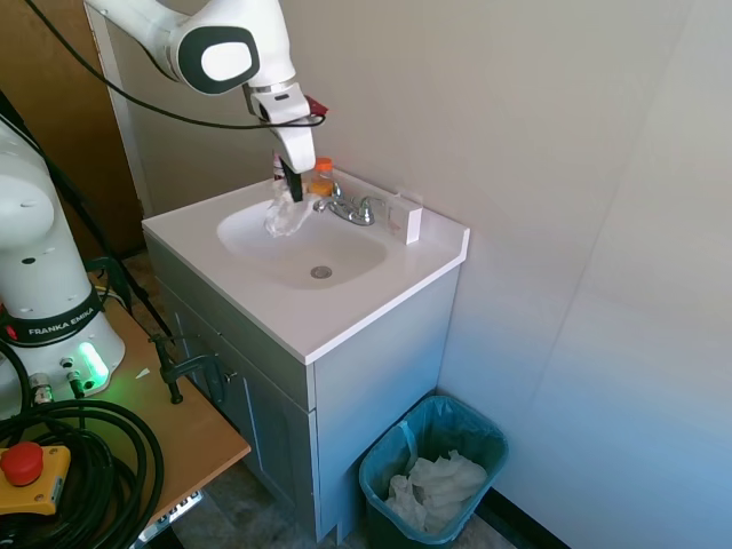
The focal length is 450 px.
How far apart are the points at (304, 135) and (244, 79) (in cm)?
11.3
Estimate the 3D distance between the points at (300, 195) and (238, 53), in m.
0.274
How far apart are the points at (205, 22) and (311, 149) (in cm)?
21.5
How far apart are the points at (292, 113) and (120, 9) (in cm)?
26.1
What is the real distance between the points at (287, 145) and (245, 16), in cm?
17.7
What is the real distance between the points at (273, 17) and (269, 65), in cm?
6.3
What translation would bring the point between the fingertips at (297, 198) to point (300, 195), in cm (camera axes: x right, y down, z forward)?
0.6, -0.5, -1.1
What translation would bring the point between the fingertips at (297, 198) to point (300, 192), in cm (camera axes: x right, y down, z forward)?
0.6, -0.8, -1.4
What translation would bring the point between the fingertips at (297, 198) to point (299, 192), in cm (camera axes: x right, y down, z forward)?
0.4, -0.8, -1.6
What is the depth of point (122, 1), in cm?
60.6
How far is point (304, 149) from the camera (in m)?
0.690
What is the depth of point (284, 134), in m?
0.671
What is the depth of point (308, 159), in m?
0.701
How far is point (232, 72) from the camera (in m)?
0.617
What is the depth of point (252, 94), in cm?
68.5
